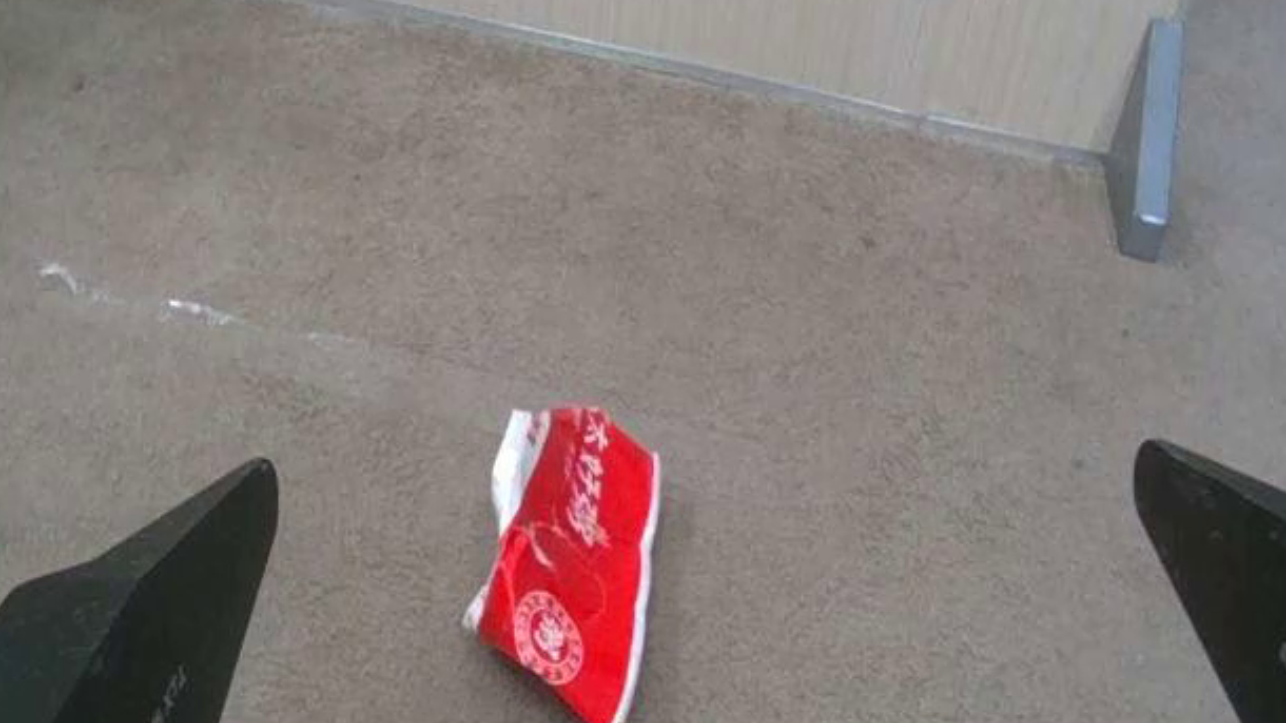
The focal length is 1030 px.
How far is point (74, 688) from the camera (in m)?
0.085
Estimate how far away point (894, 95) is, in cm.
98.3
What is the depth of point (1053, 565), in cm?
64.5
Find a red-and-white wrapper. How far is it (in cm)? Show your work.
Location: (563, 599)
Edges: (544, 680), (597, 409)
Span in the image = sqrt((597 - 544)^2 + (680 - 409)^2) = 276 px
True span ≈ 15.1 cm
Depth = focal length * true span / span in the image = 1030 * 15.1 / 276 = 56.4 cm
